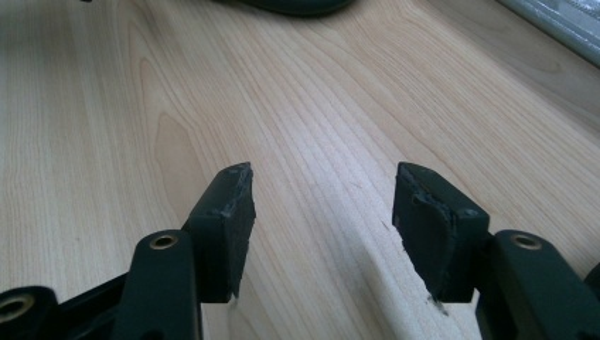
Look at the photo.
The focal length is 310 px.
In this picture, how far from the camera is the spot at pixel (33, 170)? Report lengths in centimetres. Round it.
19 centimeters
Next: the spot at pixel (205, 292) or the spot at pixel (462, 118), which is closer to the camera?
the spot at pixel (205, 292)
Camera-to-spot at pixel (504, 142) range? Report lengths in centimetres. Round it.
16 centimeters
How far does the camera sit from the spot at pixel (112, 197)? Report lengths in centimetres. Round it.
17 centimeters
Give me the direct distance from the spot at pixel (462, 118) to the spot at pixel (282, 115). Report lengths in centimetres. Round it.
10 centimeters
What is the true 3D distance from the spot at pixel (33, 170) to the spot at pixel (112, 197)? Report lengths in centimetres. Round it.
6 centimeters
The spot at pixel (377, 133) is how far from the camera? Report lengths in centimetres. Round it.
17 centimeters
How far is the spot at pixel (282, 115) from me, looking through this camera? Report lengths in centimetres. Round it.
19 centimeters
